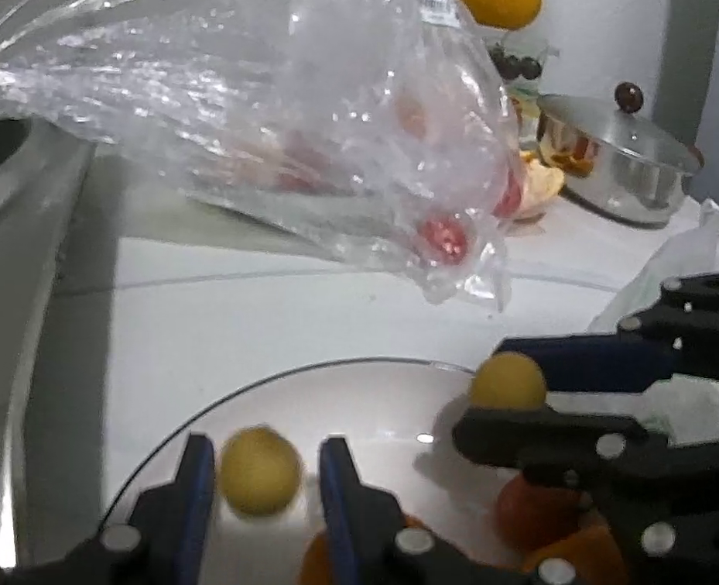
Which is the closer of the two, point column 227, row 494 or point column 248, row 543?
point column 227, row 494
How far does the small yellow fruit at pixel column 258, row 469 lie from the point of view of this shot in inches?
4.2 inches
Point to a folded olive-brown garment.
folded olive-brown garment not found
What's the range from the camera to the lidded steel pot in inches?
13.1 inches
